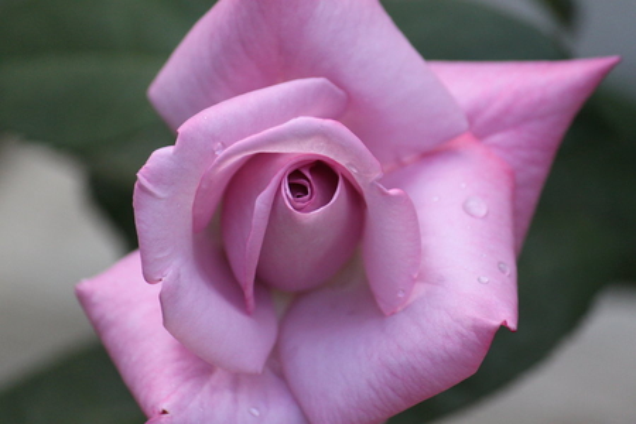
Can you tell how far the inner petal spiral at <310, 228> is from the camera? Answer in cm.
Its depth is about 17.1 cm.
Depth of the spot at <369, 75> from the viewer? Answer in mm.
I'd say 179 mm.
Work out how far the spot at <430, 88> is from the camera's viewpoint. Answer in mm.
Looks like 183 mm.
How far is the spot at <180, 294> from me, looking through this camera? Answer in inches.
Close to 6.4 in.
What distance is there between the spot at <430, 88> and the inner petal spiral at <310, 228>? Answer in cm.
About 3.5 cm.
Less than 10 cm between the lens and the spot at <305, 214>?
No.
